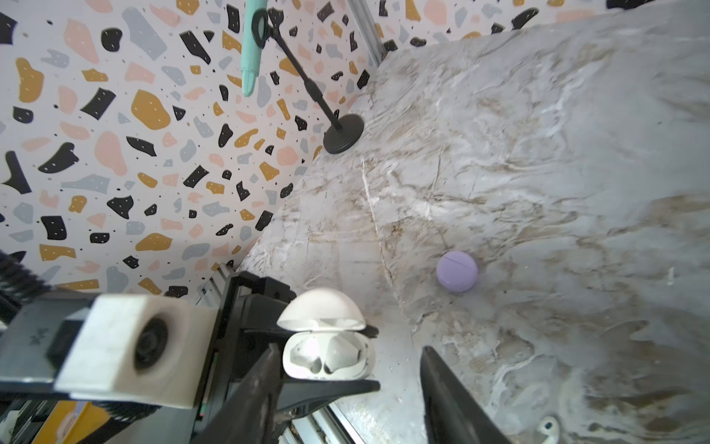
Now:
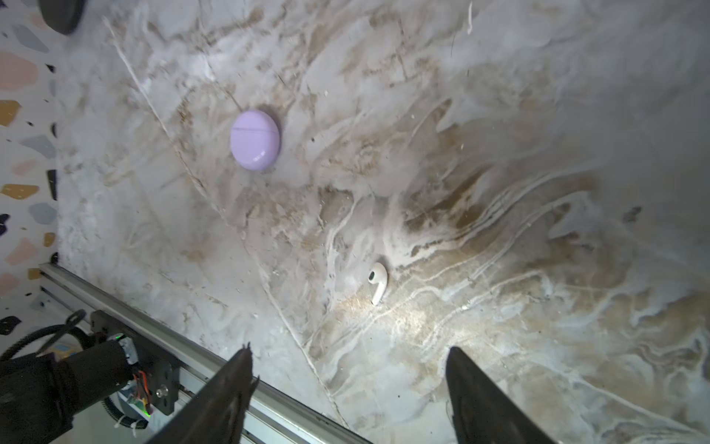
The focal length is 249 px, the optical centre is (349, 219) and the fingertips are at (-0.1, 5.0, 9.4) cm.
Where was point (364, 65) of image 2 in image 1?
[565, 264]
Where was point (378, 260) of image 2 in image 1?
[551, 415]
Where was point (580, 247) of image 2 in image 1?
out of view
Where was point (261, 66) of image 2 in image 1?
[474, 228]
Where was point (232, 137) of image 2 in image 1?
[441, 261]
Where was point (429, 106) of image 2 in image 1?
[625, 317]
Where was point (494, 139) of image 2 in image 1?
[694, 371]
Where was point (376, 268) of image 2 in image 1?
[553, 421]
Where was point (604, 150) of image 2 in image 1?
out of view
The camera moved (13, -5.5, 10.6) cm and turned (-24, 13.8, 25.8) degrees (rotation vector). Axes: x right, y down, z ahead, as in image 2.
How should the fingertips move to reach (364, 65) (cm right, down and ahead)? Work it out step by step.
Same point in image 1: (565, 264)
Lens distortion: small
Corrected for the turn = (565, 264) rotated by (24, -13.8, -25.8) degrees = (466, 82)
Shift in x = 466 − 364 = 102 px
Pixels from centre = 466 − 349 = 117 px
Depth = (focal length × move right − pixels from centre × move ahead) / shift = (249 × 13 − 117 × 10.6) / 102 = (3237 − 1240.2) / 102 = 1996.8 / 102 = 19.6 cm
Right of the camera ≈ 1.1 cm
Down from the camera ≈ -11.4 cm
From the fingertips = (right, down, depth) − fingertips = (1.1, -11.4, 19.6) − (-0.1, 5.0, 9.4) = (1.2, -16.4, 10.2) cm
Is that point where the fingertips would close? no
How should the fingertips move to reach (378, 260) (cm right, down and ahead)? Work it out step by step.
Same point in image 1: (551, 415)
Lens distortion: small
Corrected for the turn = (551, 415) rotated by (24, -13.8, -25.8) degrees = (476, 206)
Shift in x = 476 − 378 = 98 px
Pixels from centre = 476 − 349 = 127 px
Depth = (focal length × move right − pixels from centre × move ahead) / shift = (249 × 13 − 127 × 10.6) / 98 = (3237 − 1346.2) / 98 = 1890.8 / 98 = 19.3 cm
Right of the camera ≈ 2.2 cm
Down from the camera ≈ 2.9 cm
From the fingertips = (right, down, depth) − fingertips = (2.2, 2.9, 19.3) − (-0.1, 5.0, 9.4) = (2.3, -2.1, 9.9) cm
Is that point where the fingertips would close? no
